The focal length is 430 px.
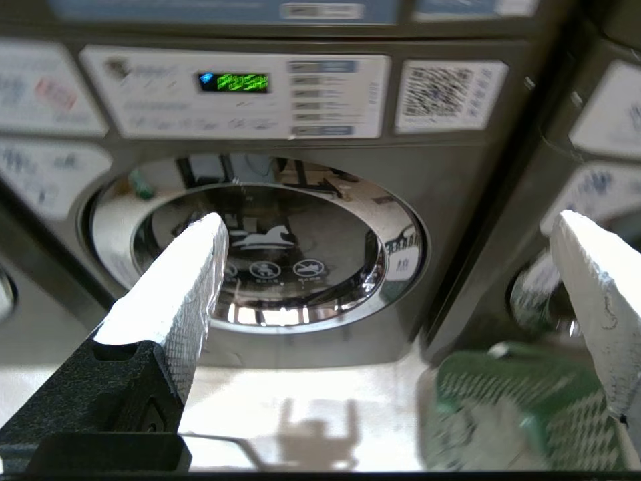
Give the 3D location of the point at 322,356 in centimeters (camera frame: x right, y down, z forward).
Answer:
(0.9, 30.9, 116.7)

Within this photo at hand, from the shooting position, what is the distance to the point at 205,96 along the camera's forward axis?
1.493 feet

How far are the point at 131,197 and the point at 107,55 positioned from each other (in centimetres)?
23.4

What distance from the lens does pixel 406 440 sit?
114.2 cm

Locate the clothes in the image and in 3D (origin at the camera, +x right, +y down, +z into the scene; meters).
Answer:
[480,435], at (0.391, 0.476, 1.031)

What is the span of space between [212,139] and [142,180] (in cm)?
13.7

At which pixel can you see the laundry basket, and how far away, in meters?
(513, 407), 1.070 meters

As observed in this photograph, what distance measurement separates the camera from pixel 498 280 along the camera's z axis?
78.0 centimetres

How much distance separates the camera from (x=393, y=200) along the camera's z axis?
0.616 metres

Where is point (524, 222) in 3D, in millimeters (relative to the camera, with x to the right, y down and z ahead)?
(308, -27, 633)

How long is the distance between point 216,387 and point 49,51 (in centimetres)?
100.0

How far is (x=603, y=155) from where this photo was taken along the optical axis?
0.492 meters

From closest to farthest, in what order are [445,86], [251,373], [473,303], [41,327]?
1. [445,86]
2. [473,303]
3. [41,327]
4. [251,373]

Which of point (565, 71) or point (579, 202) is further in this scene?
point (579, 202)

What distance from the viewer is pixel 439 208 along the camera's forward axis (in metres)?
0.634

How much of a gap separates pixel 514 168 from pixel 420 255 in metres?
0.220

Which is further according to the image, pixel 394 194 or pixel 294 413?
pixel 294 413

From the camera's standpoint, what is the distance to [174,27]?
391 millimetres

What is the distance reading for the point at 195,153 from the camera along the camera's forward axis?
1.733 ft
